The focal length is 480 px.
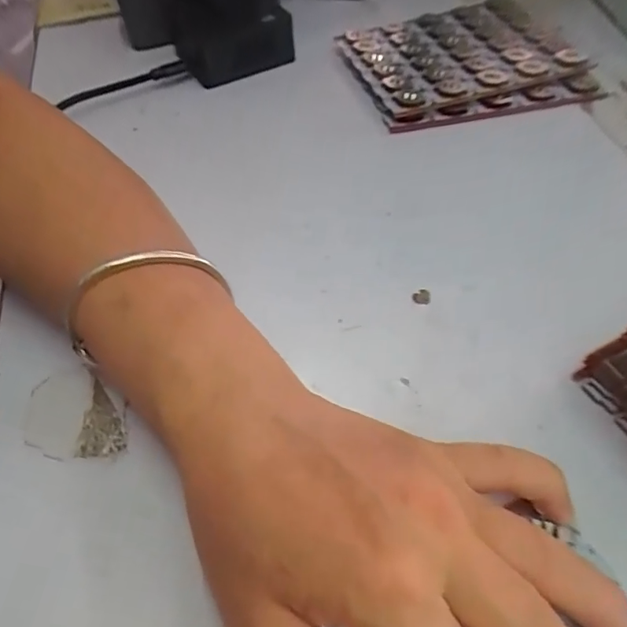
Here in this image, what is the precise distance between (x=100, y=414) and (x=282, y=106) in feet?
1.002

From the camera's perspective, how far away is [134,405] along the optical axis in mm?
171

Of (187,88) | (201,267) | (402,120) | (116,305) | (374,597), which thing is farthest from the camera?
(187,88)

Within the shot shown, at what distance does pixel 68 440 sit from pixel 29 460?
17mm

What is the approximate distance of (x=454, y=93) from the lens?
324 mm

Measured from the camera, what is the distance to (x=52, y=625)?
163mm

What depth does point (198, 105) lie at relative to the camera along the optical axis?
15.53 inches

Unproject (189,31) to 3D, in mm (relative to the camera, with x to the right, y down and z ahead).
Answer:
(-95, -215, 373)

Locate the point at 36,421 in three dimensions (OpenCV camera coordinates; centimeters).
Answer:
(-12.5, 4.9, 21.0)

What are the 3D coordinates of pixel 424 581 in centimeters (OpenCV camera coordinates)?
(2.9, 7.0, 12.4)

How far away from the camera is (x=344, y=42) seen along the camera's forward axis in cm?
35.9

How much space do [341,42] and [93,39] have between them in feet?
0.951

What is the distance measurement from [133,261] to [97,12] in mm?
375

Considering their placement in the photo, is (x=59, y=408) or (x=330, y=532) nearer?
(x=330, y=532)

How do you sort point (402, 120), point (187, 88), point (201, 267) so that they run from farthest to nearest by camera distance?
point (187, 88)
point (402, 120)
point (201, 267)

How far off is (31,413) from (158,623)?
110 mm

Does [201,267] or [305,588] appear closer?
[305,588]

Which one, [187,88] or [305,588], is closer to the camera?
[305,588]

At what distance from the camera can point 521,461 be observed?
16.8cm

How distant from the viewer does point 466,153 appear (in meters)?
0.343

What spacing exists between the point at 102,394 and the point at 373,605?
153 mm

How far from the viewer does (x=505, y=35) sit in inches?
14.47

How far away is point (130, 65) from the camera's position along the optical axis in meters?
0.474
